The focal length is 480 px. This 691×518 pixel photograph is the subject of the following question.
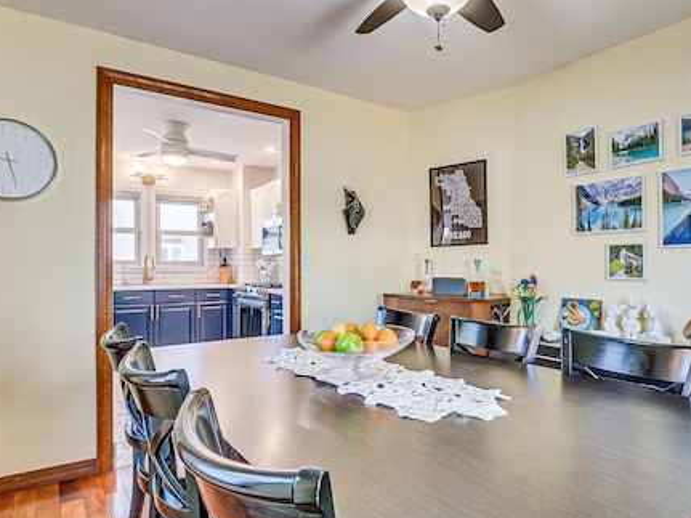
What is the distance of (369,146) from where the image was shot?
3.84 meters

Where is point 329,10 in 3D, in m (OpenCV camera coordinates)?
(-0.08, -1.25, 2.42)

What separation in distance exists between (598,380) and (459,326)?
24.8 inches

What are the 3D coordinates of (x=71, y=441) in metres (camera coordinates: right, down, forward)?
(-1.45, 0.97, 2.62)

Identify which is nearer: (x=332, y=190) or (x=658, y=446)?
(x=658, y=446)

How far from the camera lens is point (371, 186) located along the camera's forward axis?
12.6 ft

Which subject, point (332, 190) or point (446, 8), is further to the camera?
point (332, 190)

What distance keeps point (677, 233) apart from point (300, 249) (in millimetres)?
2325

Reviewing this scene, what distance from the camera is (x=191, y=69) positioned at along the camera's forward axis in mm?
3002

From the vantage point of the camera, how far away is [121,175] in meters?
5.99

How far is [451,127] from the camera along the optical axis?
3.73 meters

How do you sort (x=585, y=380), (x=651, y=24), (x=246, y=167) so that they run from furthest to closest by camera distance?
1. (x=246, y=167)
2. (x=651, y=24)
3. (x=585, y=380)

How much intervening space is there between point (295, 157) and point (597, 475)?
2995mm

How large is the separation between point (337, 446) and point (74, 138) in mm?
2468

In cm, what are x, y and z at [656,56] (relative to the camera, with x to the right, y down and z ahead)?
(170, -111, 252)

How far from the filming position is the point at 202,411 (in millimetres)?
761

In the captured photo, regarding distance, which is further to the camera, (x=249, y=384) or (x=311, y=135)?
(x=311, y=135)

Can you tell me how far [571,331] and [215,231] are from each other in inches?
209

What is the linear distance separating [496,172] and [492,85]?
605mm

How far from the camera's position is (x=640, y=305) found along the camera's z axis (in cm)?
254

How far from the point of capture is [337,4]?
235cm

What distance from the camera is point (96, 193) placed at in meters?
2.71

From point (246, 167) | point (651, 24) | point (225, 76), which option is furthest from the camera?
point (246, 167)
